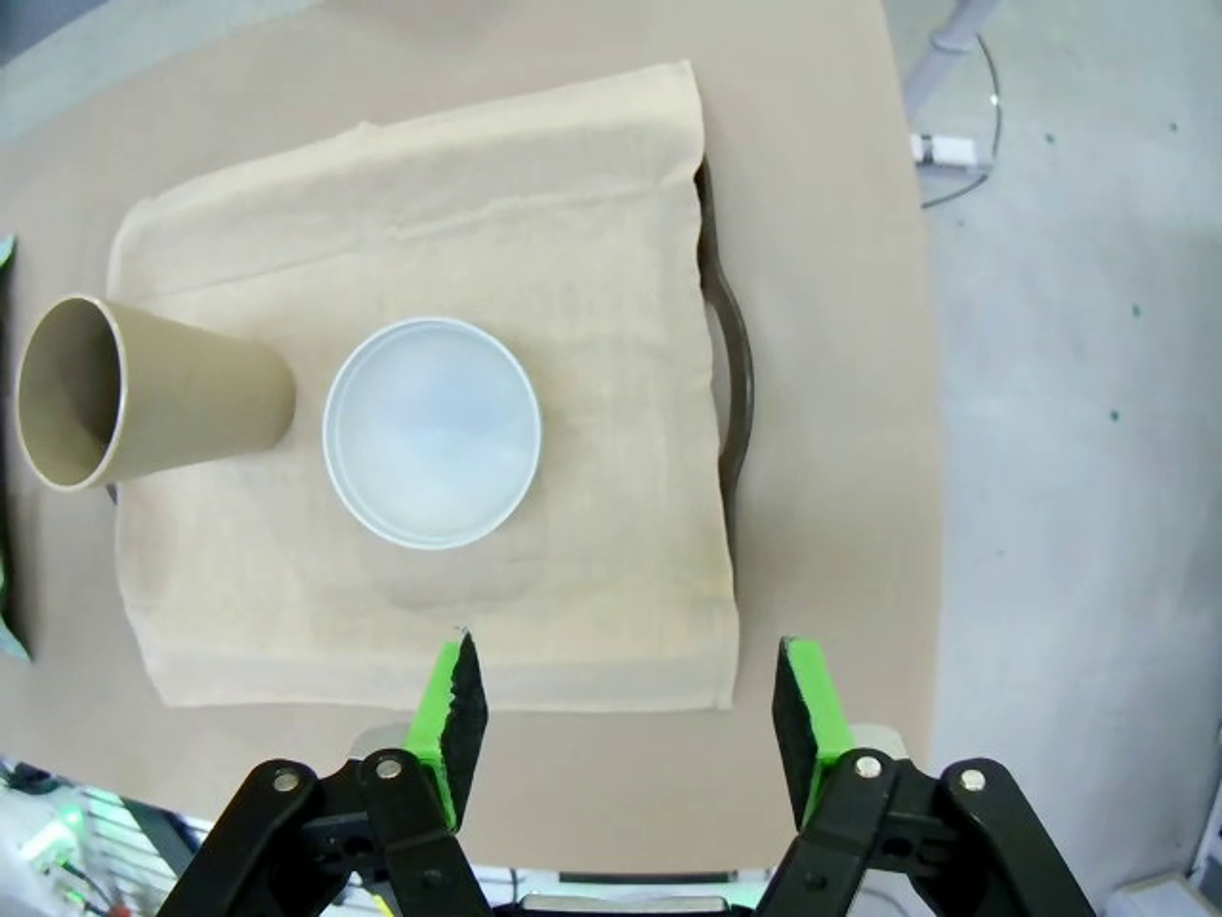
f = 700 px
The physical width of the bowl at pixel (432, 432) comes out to 4.7 in.
